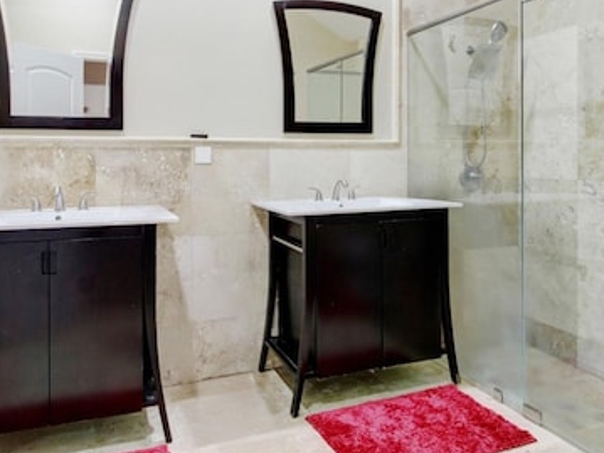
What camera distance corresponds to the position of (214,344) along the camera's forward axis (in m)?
2.96

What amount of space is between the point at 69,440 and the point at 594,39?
2966 mm

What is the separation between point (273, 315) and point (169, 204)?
2.61 ft

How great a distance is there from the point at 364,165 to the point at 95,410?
1847mm

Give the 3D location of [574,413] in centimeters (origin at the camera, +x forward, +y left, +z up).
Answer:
(250, -119, -81)

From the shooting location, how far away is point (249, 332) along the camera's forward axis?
119 inches

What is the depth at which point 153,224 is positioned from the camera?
87.0 inches

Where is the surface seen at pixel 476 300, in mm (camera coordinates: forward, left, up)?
(2997, -930, -386)

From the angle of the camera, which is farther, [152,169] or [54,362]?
[152,169]

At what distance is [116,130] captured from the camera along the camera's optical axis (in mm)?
2678

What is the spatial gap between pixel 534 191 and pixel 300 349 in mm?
1396

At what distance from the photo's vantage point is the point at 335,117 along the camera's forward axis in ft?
10.1

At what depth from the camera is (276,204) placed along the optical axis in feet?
9.03

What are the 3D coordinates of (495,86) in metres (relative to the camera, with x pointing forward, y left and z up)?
(2.82, -0.99, 0.72)

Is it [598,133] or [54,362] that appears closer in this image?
[54,362]

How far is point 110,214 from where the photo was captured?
2.34 m

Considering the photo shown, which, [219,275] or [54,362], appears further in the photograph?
[219,275]

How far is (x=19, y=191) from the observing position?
100 inches

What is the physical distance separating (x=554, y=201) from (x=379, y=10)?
1.43 meters

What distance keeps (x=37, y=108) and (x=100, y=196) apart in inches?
19.2

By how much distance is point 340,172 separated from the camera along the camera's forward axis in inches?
123
